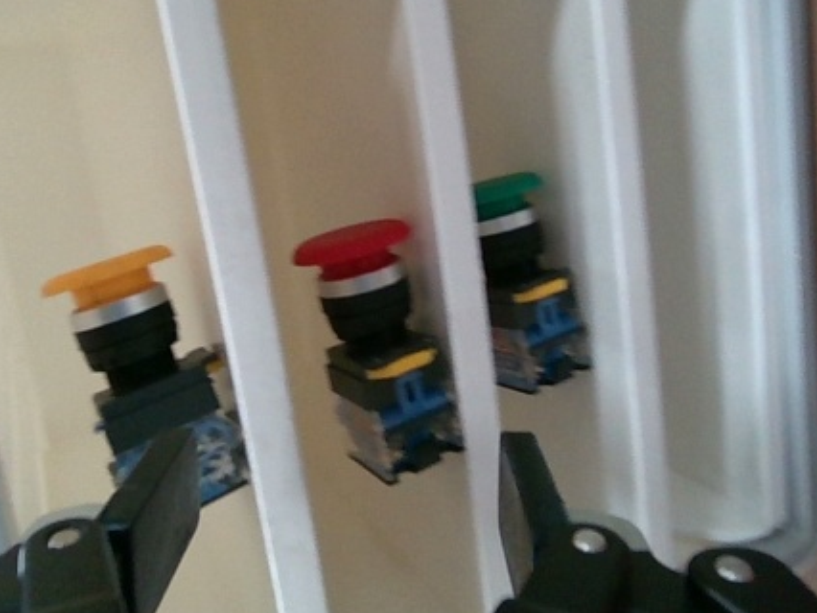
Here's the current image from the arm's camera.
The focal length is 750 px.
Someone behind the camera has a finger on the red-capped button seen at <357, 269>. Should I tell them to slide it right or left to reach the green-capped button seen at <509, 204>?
Right
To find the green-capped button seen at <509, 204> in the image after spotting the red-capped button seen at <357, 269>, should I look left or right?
Right
